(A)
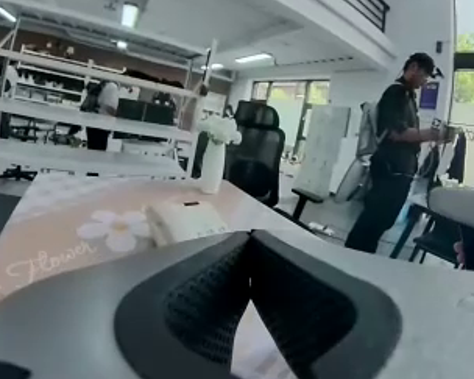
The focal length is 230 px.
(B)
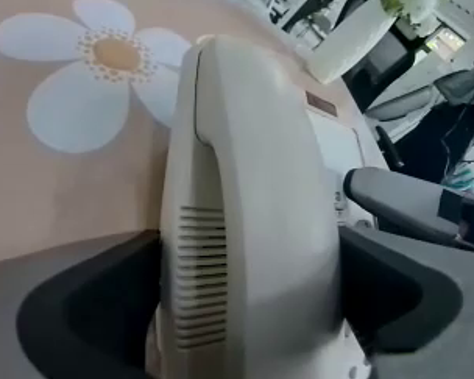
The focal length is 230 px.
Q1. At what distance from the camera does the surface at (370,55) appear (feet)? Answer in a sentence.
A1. The surface at (370,55) lies at roughly 2.9 ft from the camera.

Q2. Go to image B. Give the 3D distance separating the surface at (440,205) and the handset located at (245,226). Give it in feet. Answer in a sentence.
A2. The distance from the surface at (440,205) to the handset located at (245,226) is 0.4 ft.

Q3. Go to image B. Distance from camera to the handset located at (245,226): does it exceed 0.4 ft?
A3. Nope.

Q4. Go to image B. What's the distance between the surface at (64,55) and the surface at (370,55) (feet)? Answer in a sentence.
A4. The distance separating the surface at (64,55) and the surface at (370,55) is roughly 3.9 ft.

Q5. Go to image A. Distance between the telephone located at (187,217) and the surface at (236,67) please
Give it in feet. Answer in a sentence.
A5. The actual distance between the telephone located at (187,217) and the surface at (236,67) is close to 18.1 ft.

